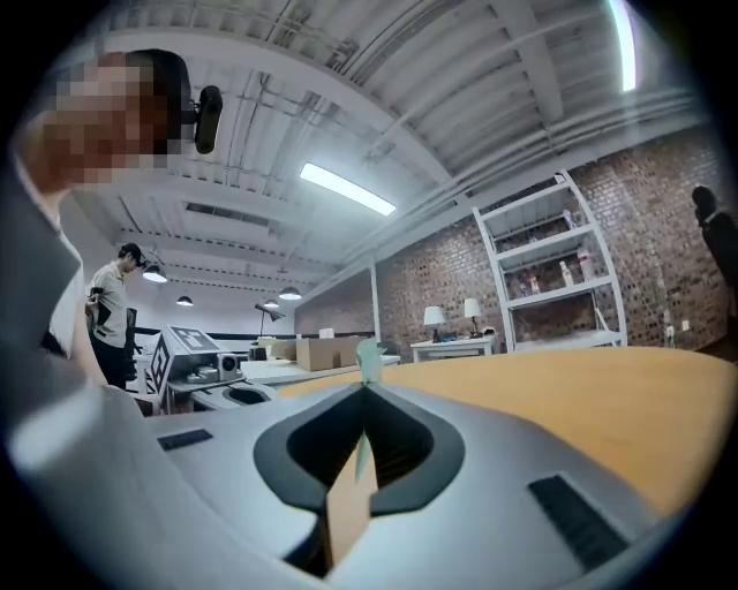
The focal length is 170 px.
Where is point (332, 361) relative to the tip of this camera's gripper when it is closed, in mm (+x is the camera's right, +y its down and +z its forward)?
(-136, 238, 592)

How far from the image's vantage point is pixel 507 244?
5.634 feet

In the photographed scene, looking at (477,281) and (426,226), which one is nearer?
(477,281)

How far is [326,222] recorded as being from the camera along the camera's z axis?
2806 millimetres

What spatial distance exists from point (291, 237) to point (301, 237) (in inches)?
25.26

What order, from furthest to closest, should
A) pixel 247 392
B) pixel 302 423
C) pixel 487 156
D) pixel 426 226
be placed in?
1. pixel 426 226
2. pixel 487 156
3. pixel 247 392
4. pixel 302 423

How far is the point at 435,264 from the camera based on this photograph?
2.477 meters

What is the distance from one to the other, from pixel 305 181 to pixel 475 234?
2429mm

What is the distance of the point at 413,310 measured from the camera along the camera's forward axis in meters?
2.693

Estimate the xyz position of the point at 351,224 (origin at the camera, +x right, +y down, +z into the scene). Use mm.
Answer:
(-288, -1291, 3138)

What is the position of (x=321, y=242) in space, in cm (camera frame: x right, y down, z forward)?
(-98.8, -109.3, 364.8)

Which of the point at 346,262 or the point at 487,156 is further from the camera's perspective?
the point at 346,262

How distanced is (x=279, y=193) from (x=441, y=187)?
221.5 cm

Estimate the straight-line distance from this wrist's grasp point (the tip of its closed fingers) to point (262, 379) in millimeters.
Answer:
593

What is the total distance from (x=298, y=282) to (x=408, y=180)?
422.4 cm

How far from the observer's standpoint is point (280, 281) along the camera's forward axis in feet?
16.988

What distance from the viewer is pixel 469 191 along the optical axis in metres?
2.083

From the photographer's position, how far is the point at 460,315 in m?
2.107

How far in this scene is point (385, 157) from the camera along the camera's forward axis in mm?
1842

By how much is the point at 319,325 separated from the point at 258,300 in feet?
6.804

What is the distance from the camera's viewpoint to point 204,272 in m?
3.864

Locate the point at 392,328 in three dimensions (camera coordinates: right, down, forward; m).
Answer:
(0.457, 0.638, 2.978)

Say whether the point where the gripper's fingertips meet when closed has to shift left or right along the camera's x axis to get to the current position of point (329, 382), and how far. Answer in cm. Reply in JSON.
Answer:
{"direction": "left", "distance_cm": 11.2}

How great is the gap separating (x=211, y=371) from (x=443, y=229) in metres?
2.836

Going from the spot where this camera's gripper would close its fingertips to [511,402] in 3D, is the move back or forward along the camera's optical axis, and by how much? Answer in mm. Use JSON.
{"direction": "forward", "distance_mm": 126}

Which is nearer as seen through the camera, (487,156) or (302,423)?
(302,423)

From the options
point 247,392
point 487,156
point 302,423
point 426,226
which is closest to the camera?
point 302,423
